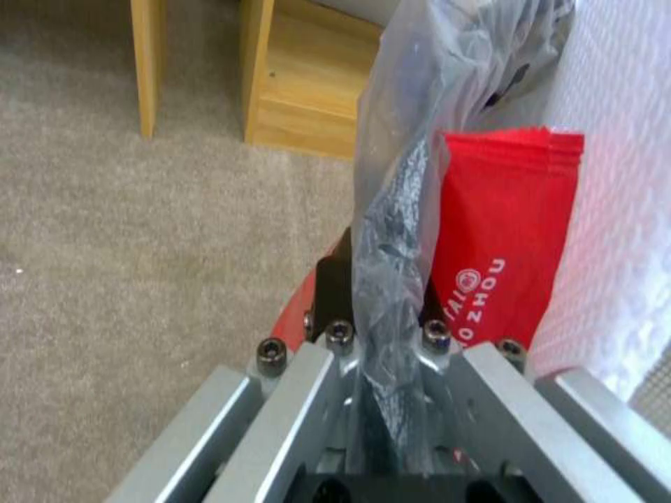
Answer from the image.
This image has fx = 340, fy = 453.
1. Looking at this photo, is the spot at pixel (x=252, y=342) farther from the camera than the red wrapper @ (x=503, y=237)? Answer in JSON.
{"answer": true}
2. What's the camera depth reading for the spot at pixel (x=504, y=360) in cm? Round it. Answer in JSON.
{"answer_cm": 8}
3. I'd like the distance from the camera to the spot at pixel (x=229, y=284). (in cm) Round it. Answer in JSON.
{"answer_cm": 56}
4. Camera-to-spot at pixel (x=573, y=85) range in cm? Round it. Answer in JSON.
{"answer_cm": 13}
